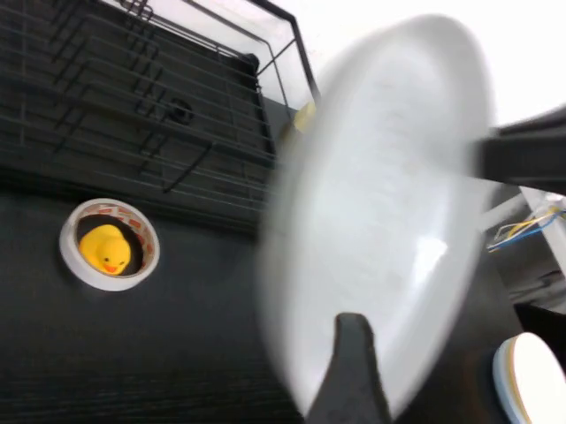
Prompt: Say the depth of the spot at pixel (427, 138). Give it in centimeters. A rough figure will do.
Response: 29 cm.

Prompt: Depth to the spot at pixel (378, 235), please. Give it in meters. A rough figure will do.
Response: 0.30 m.

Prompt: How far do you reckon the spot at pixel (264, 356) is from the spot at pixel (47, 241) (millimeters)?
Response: 258 mm.

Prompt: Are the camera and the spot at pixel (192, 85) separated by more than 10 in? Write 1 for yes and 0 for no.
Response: 1

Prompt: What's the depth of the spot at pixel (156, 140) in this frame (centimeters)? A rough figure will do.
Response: 65 cm.

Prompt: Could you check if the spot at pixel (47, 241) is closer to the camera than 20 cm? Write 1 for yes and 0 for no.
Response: 0

